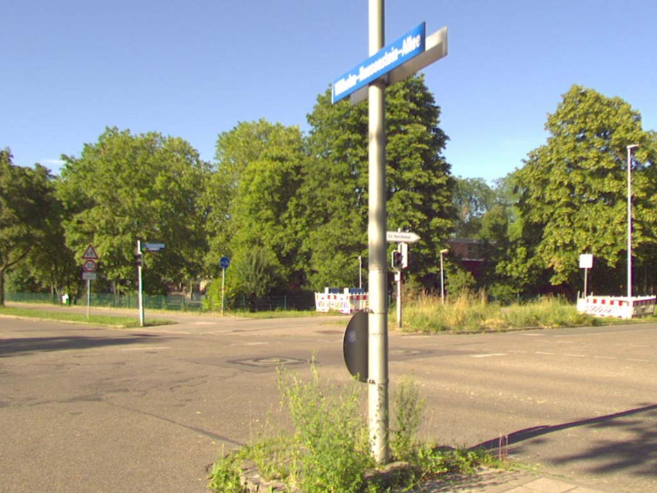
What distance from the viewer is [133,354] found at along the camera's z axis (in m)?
15.8

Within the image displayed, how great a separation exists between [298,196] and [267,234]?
3577 mm

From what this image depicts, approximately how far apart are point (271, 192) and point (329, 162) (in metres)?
5.02

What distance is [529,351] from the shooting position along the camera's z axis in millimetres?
17389

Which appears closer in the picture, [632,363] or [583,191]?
[632,363]

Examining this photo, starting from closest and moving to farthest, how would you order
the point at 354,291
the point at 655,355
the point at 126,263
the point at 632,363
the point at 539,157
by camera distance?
the point at 632,363 < the point at 655,355 < the point at 354,291 < the point at 126,263 < the point at 539,157

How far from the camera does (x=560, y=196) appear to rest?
5182cm

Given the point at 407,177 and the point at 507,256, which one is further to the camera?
the point at 507,256

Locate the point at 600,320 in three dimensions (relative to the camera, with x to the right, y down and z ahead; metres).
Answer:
(13.70, 3.60, 31.90)

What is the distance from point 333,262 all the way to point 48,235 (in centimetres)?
2004

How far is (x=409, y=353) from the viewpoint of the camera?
15.8 meters

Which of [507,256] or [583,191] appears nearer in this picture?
[507,256]

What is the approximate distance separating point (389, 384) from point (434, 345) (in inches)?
381

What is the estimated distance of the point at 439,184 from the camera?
4457 cm

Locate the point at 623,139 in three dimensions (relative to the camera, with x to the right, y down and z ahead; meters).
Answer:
(23.63, -8.32, 51.40)

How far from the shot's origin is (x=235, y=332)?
25130 millimetres

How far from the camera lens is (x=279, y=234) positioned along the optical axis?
47.4m

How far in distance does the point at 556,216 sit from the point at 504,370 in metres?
43.3

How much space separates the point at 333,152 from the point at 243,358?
3379cm

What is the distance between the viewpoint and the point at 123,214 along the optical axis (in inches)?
1727

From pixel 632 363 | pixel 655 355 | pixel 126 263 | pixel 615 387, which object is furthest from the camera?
pixel 126 263

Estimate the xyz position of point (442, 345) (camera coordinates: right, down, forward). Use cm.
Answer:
(346, 291, 1934)

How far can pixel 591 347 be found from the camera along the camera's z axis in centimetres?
1856
